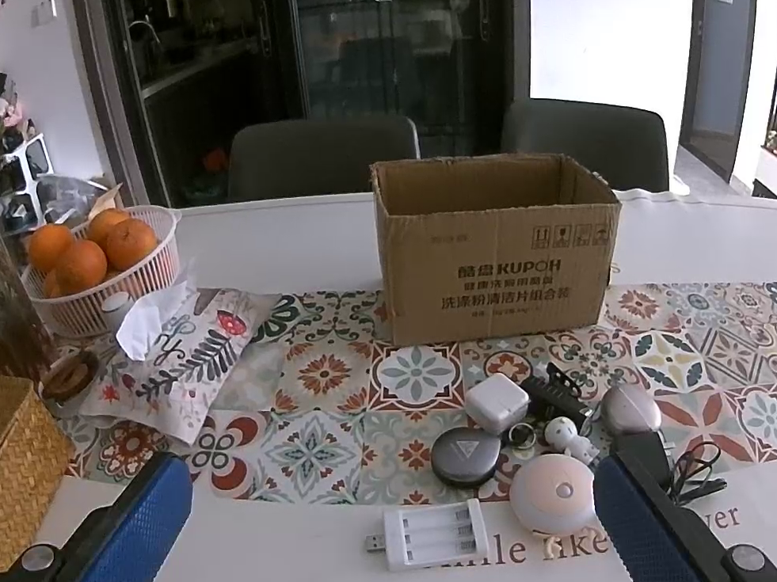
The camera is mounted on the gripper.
From the camera's view, to catch the white charger cube at x=497, y=403 before it topples sideways into the floral tissue pouch, put the support on its left or right side? Return JSON.
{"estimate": "left"}
Knock the floral tissue pouch into the white charger cube at x=497, y=403: which way does the white charger cube at x=497, y=403 go on camera, right or left? Return JSON.
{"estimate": "right"}
